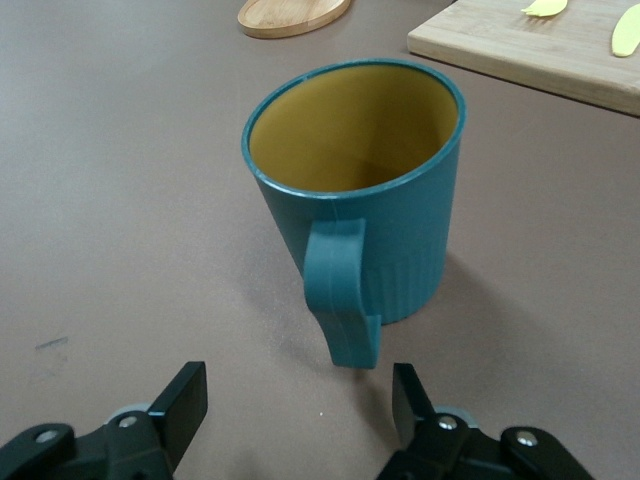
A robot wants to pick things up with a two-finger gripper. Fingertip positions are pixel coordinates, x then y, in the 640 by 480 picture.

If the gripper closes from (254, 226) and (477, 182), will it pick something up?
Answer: Yes

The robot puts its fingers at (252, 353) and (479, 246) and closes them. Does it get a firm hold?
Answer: No

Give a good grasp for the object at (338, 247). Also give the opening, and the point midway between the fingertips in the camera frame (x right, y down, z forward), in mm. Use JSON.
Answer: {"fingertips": [[253, 206], [473, 172]], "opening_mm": 90, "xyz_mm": [15, -22, 157]}

